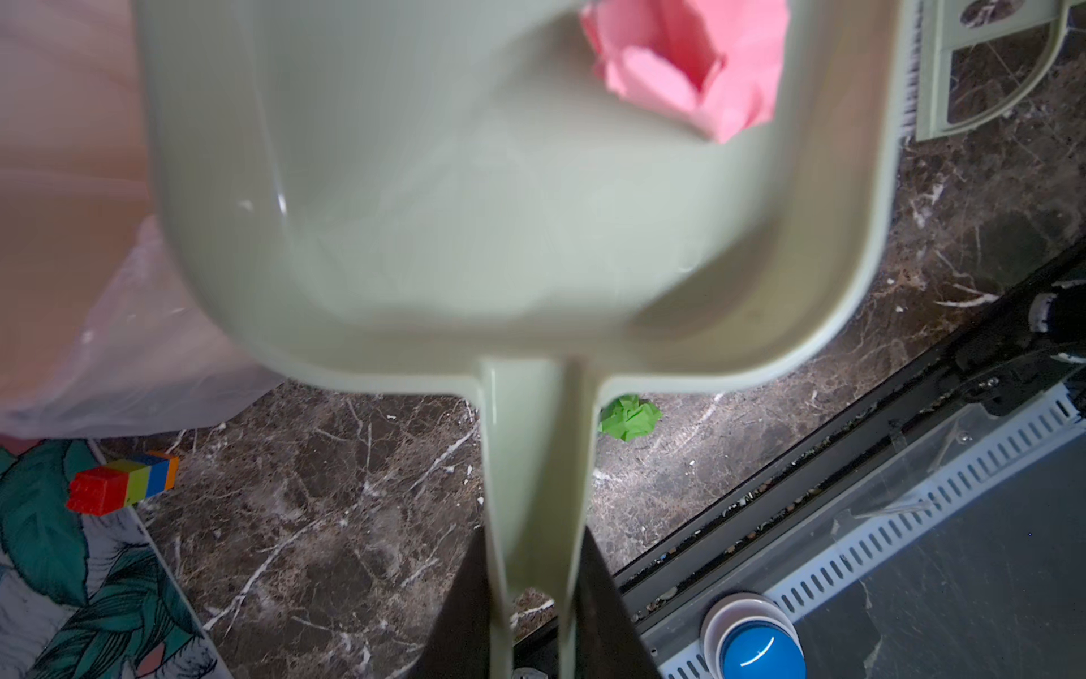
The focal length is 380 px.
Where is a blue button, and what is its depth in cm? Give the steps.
Pixel: (759, 654)
Endpoints: (722, 650), (799, 650)
Apparent span = 799 - 722 = 77 px
Real span ≈ 6.7 cm
Depth = focal length · real span / apparent span = 380 · 6.7 / 77 = 33.1 cm
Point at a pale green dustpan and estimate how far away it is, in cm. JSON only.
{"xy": [435, 222], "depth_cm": 7.1}
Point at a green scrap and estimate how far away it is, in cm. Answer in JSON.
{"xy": [631, 416], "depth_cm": 36.8}
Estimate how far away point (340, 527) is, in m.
0.401
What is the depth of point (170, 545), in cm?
41.2
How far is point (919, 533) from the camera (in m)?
0.363
